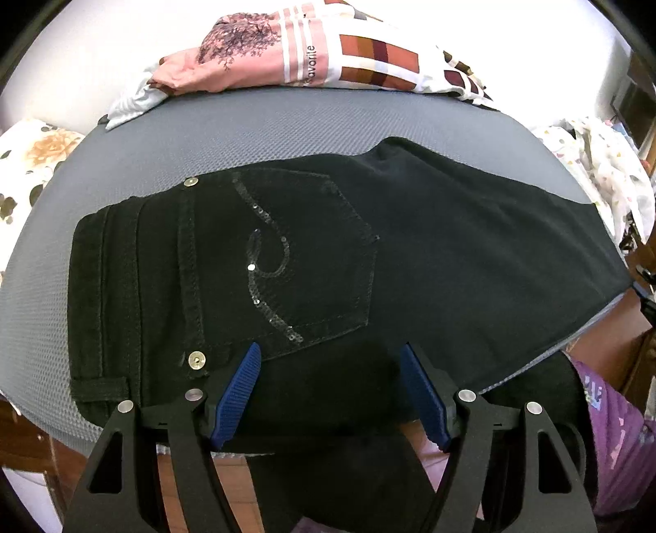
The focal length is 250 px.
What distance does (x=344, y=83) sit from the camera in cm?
35.1

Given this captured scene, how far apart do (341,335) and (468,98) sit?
2.115 feet

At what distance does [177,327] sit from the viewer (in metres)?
0.11

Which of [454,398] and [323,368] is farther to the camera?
[323,368]

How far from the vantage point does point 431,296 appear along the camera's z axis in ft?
0.51

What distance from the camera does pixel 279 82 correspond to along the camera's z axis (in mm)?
339

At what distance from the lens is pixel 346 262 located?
0.497 feet

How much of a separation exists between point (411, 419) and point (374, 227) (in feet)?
0.40

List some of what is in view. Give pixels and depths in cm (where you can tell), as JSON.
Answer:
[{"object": "grey mesh-covered board", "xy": [254, 123]}, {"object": "sequinned back pocket", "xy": [295, 250], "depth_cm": 14.6}]

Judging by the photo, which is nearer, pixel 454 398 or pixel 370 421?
pixel 454 398

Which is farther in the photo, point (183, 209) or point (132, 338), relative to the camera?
point (183, 209)

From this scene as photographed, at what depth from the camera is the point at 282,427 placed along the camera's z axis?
0.11 meters

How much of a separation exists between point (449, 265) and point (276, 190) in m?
0.13

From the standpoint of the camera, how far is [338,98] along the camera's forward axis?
0.34 m

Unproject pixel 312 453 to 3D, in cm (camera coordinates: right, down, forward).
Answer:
(-0.9, 9.9, 11.6)

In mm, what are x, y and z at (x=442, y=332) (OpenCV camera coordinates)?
(71, 35, 144)

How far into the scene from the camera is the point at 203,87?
0.32 meters

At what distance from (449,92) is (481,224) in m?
0.48
